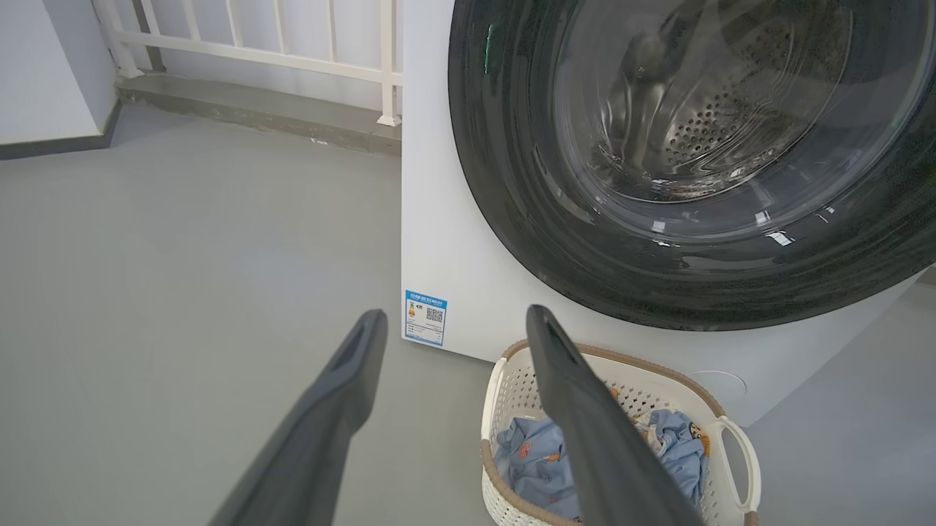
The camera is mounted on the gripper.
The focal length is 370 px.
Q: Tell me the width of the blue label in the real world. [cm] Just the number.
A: 6
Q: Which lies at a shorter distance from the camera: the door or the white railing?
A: door
